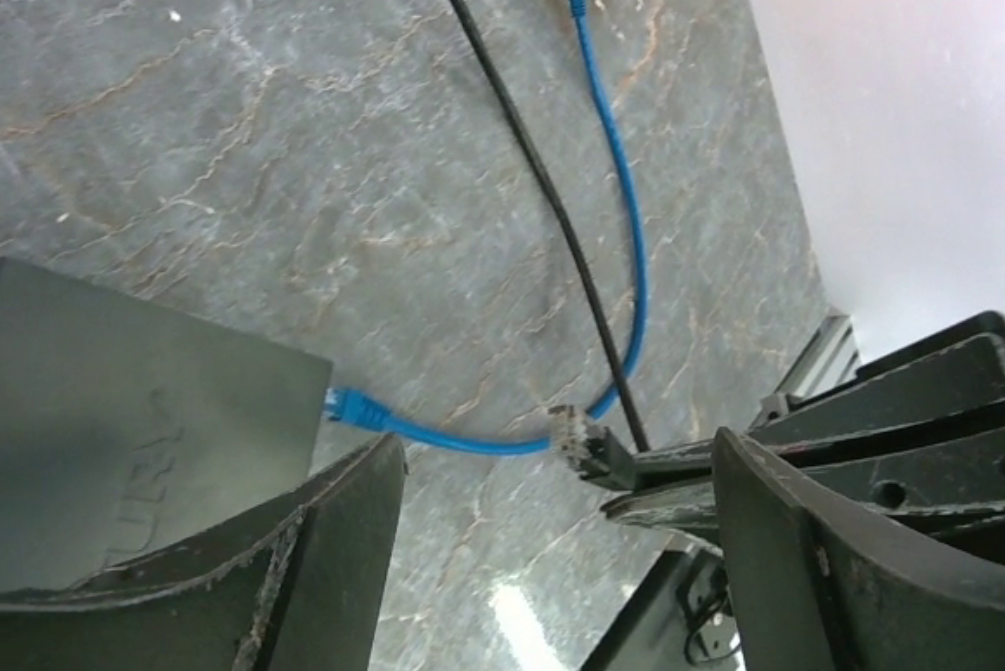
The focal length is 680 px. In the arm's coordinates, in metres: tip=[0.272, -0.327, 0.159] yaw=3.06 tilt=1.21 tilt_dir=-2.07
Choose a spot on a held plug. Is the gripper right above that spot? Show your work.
Held plug: pixel (581, 437)
Spot straight below the gripper: (293, 456)
Gap right in the image ≈ 0.014 m
Gap up in the image ≈ 0.003 m
Image right, in the arm's axes = (cos(yaw), sin(yaw)) = (cos(3.06), sin(3.06)) = (-0.997, 0.082)
Image up, in the arm's axes = (-sin(yaw), cos(yaw)) = (-0.082, -0.997)
Move = gap right × image right + gap up × image up = 0.014 × (-0.997, 0.082) + 0.003 × (-0.082, -0.997) = (-0.014, -0.002) m
Target = tip + move = (0.272, -0.327) + (-0.014, -0.002) = (0.258, -0.329) m
Distance to move = √((-0.014)² + (-0.002)²) = 0.014 m
Lined up (within 0.02 m)? 0.014 < 0.02, so yes
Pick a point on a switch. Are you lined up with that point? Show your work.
Switch: pixel (122, 416)
Spot straight below the gripper: (293, 456)
Gap right in the image ≈ -0.053 m
Gap up in the image ≈ 0.011 m
Image right, in the arm's axes = (cos(yaw), sin(yaw)) = (cos(3.06), sin(3.06)) = (-0.997, 0.082)
Image up, in the arm's axes = (-sin(yaw), cos(yaw)) = (-0.082, -0.997)
Move = gap right × image right + gap up × image up = -0.053 × (-0.997, 0.082) + 0.011 × (-0.082, -0.997) = (0.052, -0.015) m
Target = tip + move = (0.272, -0.327) + (0.052, -0.015) = (0.324, -0.342) m
Distance to move = √(0.052² + (-0.015)²) = 0.054 m
Lined up (within 0.02 m)? 0.054 ≥ 0.02, so no
